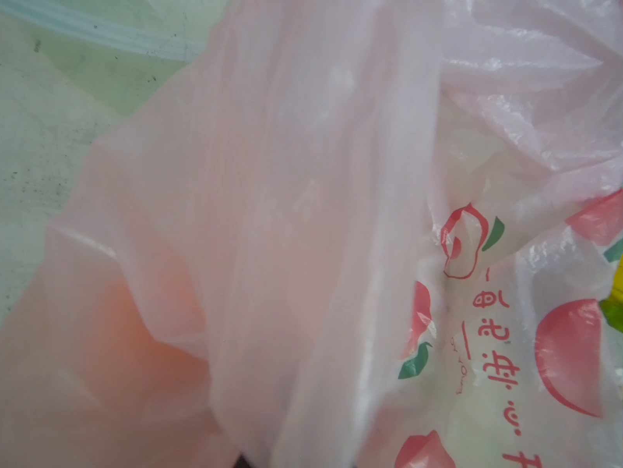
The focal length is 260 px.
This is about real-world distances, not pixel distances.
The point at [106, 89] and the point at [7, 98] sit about 4.4 cm from each other.
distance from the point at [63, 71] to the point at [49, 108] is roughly 2.4 cm
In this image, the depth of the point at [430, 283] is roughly 19.3 cm.
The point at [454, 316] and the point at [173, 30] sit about 26.9 cm from each other.
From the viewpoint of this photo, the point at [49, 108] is 13.1 cm away.
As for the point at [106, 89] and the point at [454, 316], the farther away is the point at [454, 316].
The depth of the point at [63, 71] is 13.8 cm.
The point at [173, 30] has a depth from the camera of 17.4 cm.
